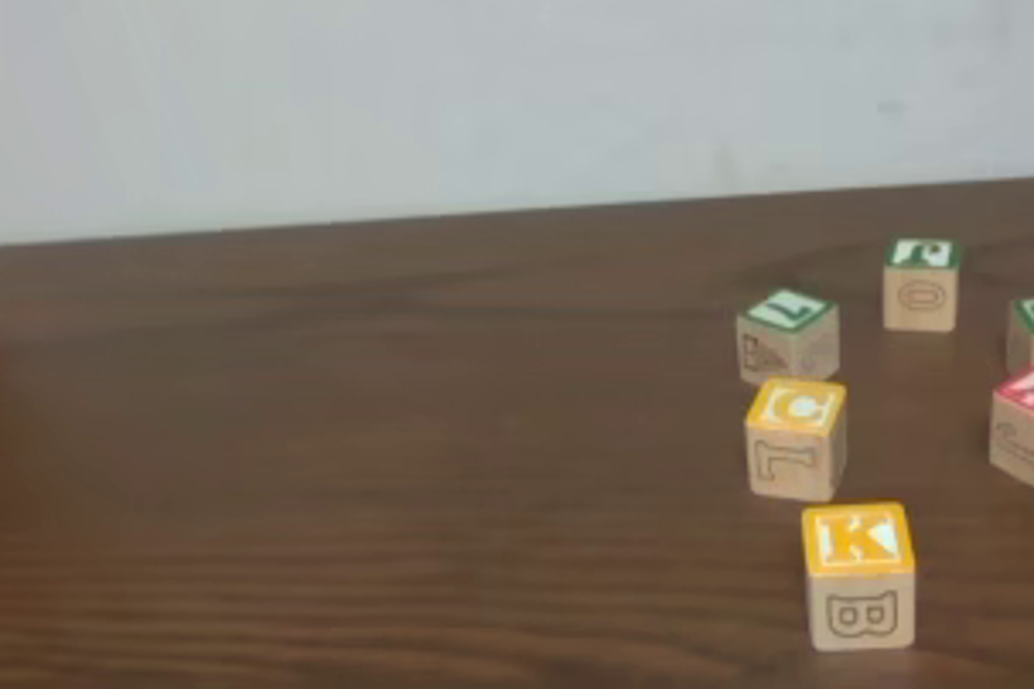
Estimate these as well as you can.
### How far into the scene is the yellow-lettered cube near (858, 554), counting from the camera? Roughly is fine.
32 centimetres

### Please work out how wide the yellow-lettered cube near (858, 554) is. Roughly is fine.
3 centimetres

